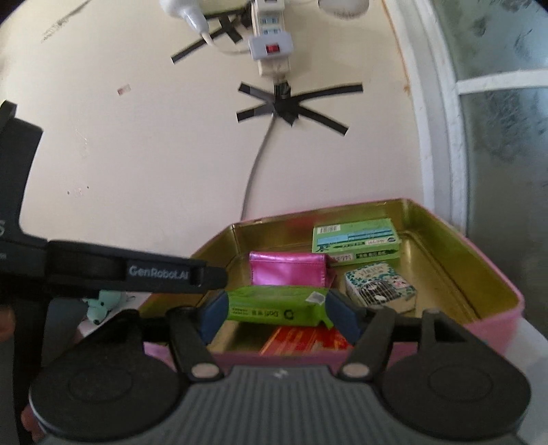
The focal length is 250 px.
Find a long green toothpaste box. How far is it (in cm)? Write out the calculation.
Position in the image: (362, 241)
Opposite edges: (312, 247), (399, 237)
Size in pixels = √((399 - 312)² + (247 - 237)²) = 88 px
Physical size ≈ 11.9 cm
Depth = focal length · physical size / size in pixels = 250 · 11.9 / 88 = 33.8 cm
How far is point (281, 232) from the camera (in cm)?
41.2
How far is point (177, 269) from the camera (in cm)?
10.8
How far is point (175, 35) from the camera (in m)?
0.331
